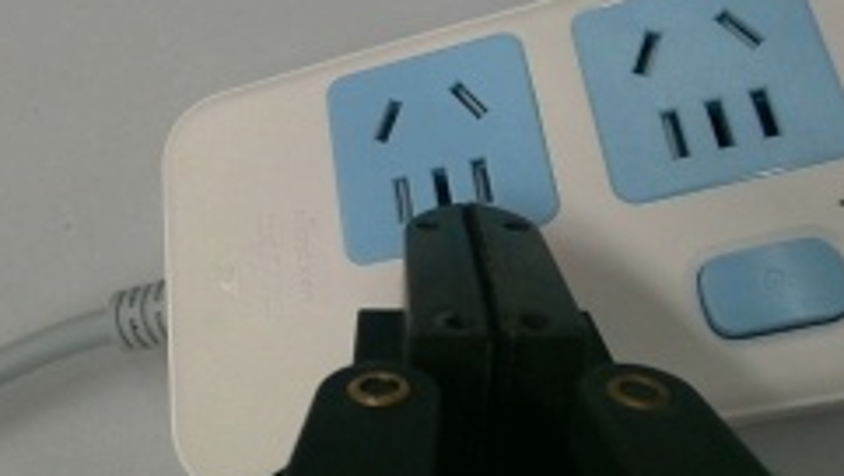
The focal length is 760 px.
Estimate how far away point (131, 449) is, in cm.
15.3
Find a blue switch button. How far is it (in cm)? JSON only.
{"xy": [779, 281], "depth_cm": 10.1}
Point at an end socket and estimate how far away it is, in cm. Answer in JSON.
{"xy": [443, 152], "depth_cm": 12.2}
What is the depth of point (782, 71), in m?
0.111
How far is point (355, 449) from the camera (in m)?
0.061
